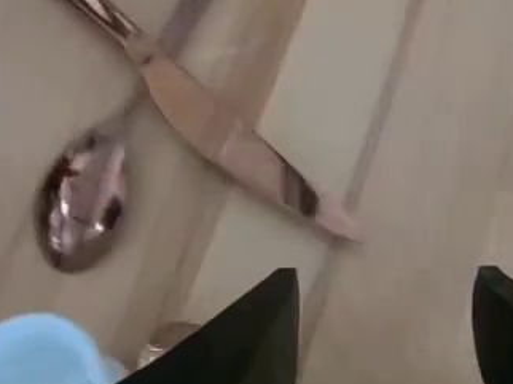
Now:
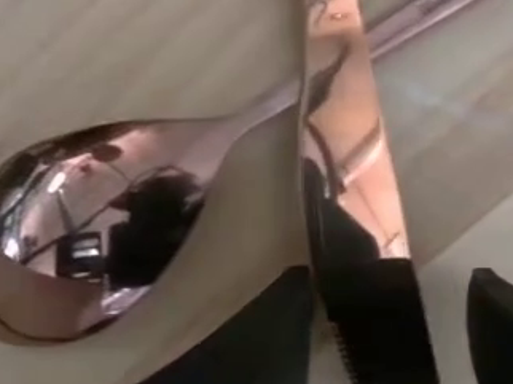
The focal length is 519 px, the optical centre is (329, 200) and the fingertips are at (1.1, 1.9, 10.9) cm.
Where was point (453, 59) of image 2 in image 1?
[216, 33]
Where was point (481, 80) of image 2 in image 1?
[234, 32]
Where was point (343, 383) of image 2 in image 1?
[250, 202]
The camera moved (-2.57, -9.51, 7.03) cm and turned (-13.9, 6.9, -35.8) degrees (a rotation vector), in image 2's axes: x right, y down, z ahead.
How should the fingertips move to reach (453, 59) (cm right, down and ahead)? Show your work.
Same point in image 1: (216, 33)
Lens distortion: small
Without the rotation = (216, 33) rotated by (13.9, -6.9, 35.8) degrees = (315, -182)
Shift in y = -182 − 59 = -241 px
Pixels from centre = -182 − 200 = -382 px
Depth = (focal length × move down − pixels from centre × move ahead) / shift = (519 × (-9.51) − (-382) × 7.03) / (-241) = (-4935.69 − (-2685.46)) / (-241) = -2250.23 / (-241) = 9.3 cm
Right of the camera = (x − centre x) × depth / focal length = (453 − 329) × 9.3 / 519 = 2.2 cm
Down from the camera = (y − centre y) × depth / focal length = (59 − 200) × 9.3 / 519 = -2.5 cm
From the fingertips = (right, down, depth) − fingertips = (2.2, -2.5, 9.3) − (1.1, 1.9, 10.9) = (1.1, -4.4, -1.6) cm
Is that point where the fingertips would close? no
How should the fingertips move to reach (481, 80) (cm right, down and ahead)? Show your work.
Same point in image 1: (234, 32)
Lens distortion: small
Without the rotation = (234, 32) rotated by (13.9, -6.9, 35.8) degrees = (332, -168)
Shift in y = -168 − 80 = -248 px
Pixels from centre = -168 − 200 = -368 px
Depth = (focal length × move down − pixels from centre × move ahead) / shift = (519 × (-9.51) − (-368) × 7.03) / (-248) = (-4935.69 − (-2587.04)) / (-248) = -2348.65 / (-248) = 9.5 cm
Right of the camera = (x − centre x) × depth / focal length = (481 − 329) × 9.5 / 519 = 2.8 cm
Down from the camera = (y − centre y) × depth / focal length = (80 − 200) × 9.5 / 519 = -2.2 cm
From the fingertips = (right, down, depth) − fingertips = (2.8, -2.2, 9.5) − (1.1, 1.9, 10.9) = (1.7, -4.1, -1.4) cm
Is that point where the fingertips would close? no
